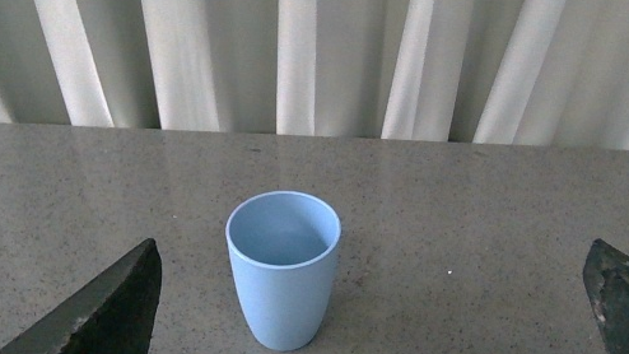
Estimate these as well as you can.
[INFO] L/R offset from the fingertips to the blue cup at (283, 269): 3.1 centimetres to the left
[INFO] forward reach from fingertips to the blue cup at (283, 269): 15.4 centimetres
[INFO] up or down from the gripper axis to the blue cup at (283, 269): down
